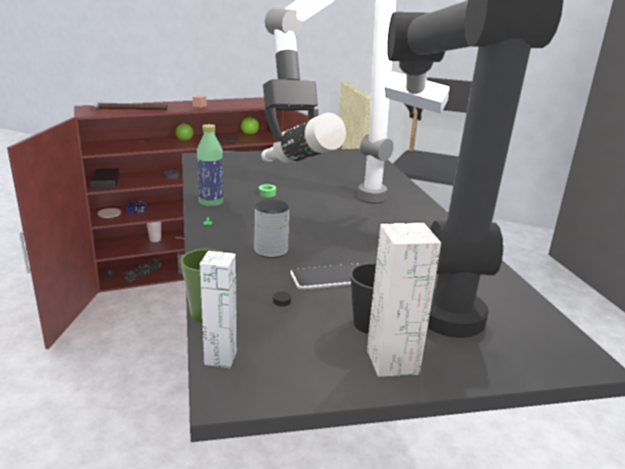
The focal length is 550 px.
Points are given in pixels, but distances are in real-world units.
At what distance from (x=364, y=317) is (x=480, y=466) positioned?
1.01 m

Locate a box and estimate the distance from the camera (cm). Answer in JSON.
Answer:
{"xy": [219, 308], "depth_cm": 80.6}

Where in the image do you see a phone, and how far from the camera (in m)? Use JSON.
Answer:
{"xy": [323, 276], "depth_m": 1.112}

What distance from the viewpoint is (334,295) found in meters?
1.06

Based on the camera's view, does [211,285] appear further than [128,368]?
No

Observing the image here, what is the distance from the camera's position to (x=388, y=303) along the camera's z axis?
0.80m

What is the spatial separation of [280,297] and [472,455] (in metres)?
1.04

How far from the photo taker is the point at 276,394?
31.66 inches

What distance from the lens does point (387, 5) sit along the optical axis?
4.277ft

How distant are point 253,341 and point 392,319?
0.24m

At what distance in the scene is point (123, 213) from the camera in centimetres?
244.4

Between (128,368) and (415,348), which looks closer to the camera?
(415,348)

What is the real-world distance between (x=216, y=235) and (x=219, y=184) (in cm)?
20.6

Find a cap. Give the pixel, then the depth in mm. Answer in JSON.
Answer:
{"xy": [282, 299], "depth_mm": 1019}

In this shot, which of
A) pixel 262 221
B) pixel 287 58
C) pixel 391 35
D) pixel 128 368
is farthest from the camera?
pixel 128 368

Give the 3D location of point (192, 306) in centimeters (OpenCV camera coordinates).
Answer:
(-20.9, 12.5, 94.8)

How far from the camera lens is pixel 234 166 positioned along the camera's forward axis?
1.75 meters

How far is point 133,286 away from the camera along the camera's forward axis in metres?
2.48

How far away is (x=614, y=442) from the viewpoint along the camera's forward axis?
180.4cm

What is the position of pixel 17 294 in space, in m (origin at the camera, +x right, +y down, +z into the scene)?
(-1.312, 0.267, 2.380)
